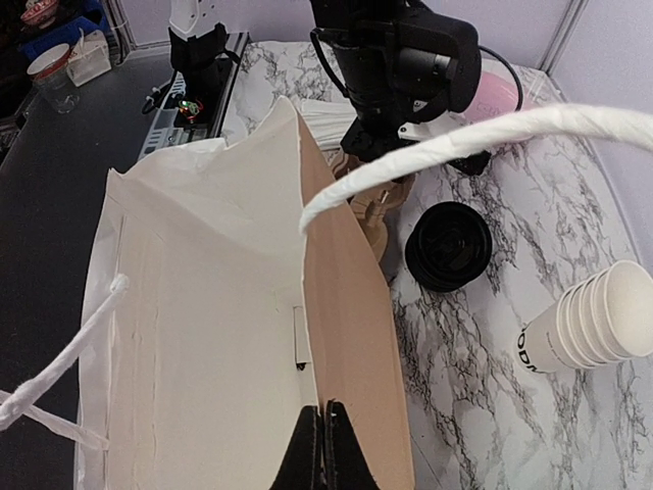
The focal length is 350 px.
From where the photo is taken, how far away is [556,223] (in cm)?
45.9

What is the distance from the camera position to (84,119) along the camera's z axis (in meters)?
0.56

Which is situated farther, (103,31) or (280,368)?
(103,31)

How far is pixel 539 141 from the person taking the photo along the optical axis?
1.776 feet

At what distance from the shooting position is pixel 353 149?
0.35 m

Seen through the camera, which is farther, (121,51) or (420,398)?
(121,51)

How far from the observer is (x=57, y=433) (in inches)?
12.11

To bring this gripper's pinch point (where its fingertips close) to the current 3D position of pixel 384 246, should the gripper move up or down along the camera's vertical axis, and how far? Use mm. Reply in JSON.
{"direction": "up", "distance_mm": 47}

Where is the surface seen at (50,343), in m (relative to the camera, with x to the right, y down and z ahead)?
(-0.358, 0.135, 0.363)

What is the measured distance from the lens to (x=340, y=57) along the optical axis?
0.27 meters

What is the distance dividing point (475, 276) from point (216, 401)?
30.4cm

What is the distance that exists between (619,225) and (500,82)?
0.36m

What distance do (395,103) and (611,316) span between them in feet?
0.87

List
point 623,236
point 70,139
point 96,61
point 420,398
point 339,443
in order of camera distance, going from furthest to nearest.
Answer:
point 96,61, point 70,139, point 623,236, point 420,398, point 339,443

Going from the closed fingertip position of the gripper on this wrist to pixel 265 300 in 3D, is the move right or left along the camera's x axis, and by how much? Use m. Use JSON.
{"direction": "left", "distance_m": 0.057}

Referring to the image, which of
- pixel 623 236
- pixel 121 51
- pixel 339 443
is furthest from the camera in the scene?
pixel 121 51

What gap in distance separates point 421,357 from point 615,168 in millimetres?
550

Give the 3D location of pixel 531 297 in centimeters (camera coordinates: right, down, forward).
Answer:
(28.1, 7.2, 40.3)

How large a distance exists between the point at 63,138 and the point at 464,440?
0.81 m

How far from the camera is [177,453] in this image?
311mm

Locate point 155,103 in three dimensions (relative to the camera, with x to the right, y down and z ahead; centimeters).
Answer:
(-29.8, -25.5, 56.5)

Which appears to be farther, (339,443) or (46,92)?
(46,92)

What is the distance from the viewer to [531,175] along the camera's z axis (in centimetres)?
50.2

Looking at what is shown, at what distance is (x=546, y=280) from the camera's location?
415 millimetres

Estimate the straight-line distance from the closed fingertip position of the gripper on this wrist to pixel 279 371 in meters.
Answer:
0.28

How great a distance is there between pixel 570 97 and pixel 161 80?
2.939 feet

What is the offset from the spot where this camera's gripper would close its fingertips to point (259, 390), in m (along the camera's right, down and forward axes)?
(-0.063, 0.103, 0.251)
